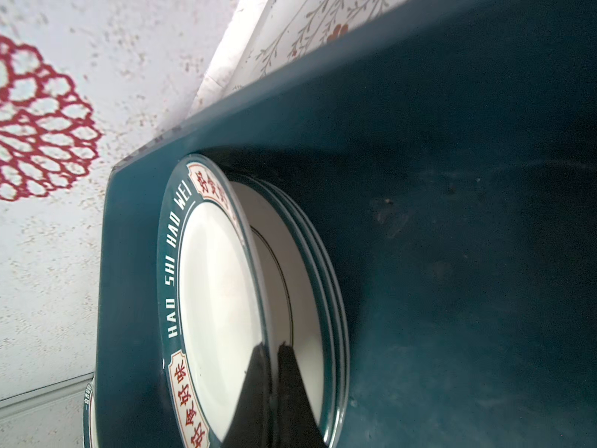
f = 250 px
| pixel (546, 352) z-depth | 8.9 centimetres |
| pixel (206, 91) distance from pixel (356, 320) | 25.4 centimetres |
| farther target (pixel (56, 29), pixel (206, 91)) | pixel (206, 91) |
